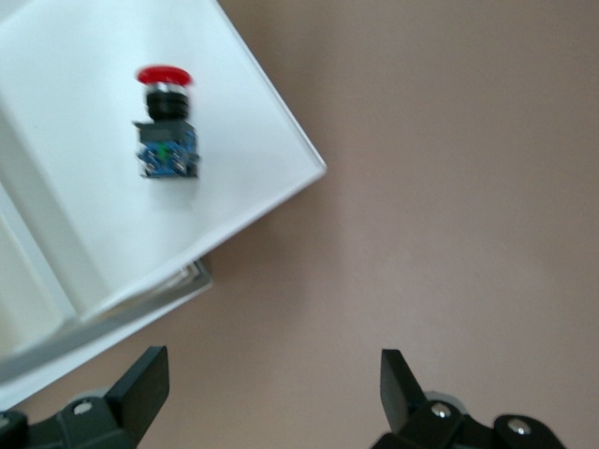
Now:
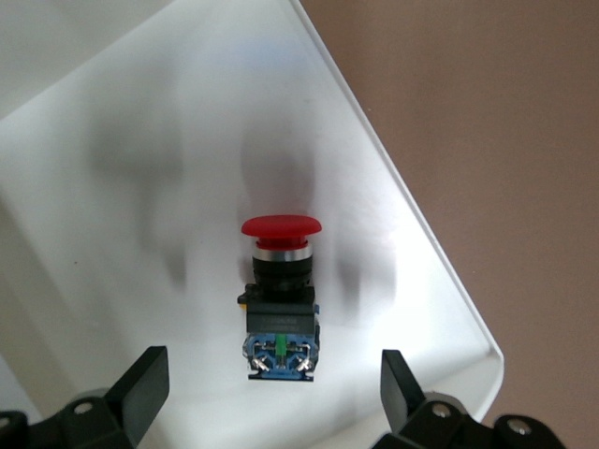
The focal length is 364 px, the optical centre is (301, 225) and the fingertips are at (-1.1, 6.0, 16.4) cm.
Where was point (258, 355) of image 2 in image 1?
[147, 160]
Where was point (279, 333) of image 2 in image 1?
[159, 141]
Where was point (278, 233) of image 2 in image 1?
[157, 72]
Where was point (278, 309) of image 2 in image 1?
[157, 123]
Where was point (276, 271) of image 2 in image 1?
[156, 97]
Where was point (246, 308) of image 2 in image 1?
[138, 126]
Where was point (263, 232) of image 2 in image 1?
[148, 73]
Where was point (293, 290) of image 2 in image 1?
[169, 112]
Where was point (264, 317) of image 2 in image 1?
[147, 129]
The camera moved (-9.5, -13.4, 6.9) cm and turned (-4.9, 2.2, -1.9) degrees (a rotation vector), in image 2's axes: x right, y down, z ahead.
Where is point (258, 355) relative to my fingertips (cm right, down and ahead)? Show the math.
Match in image 1: (147, 160)
Lens distortion: small
Without the rotation = (147, 160) rotated by (4.9, -2.2, 1.9) degrees = (130, 120)
Shift in y = 120 - 355 = -235 px
Pixels from centre = 120 - 225 = -105 px
Depth = (focal length · move down - pixels from centre · move ahead) / shift = (364 · (-13.4) - (-105) · 6.9) / (-235) = (-4877.6 - (-724.5)) / (-235) = -4153.1 / (-235) = 17.7 cm
Right of the camera = (x - centre x) · depth / focal length = (258 - 301) · 17.7 / 364 = -2.1 cm
Down from the camera = (y - centre y) · depth / focal length = (355 - 225) · 17.7 / 364 = 6.3 cm
Offset = (right, down, depth) - fingertips = (-2.1, 6.3, 17.7) - (-1.1, 6.0, 16.4) = (-1.0, 0.3, 1.3) cm
Between the fingers? maybe
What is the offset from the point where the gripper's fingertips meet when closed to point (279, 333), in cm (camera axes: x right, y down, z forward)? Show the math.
Match in image 1: (159, 141)
Lens distortion: small
Without the rotation = (159, 141) rotated by (4.9, -2.2, 1.9) degrees = (142, 101)
Shift in y = 101 - 333 = -232 px
Pixels from centre = 101 - 225 = -124 px
Depth = (focal length · move down - pixels from centre · move ahead) / shift = (364 · (-13.4) - (-124) · 6.9) / (-232) = (-4877.6 - (-855.6)) / (-232) = -4022 / (-232) = 17.3 cm
Right of the camera = (x - centre x) · depth / focal length = (279 - 301) · 17.3 / 364 = -1.0 cm
Down from the camera = (y - centre y) · depth / focal length = (333 - 225) · 17.3 / 364 = 5.1 cm
Offset = (right, down, depth) - fingertips = (-1.0, 5.1, 17.3) - (-1.1, 6.0, 16.4) = (0.1, -0.9, 0.9) cm
Between the fingers? maybe
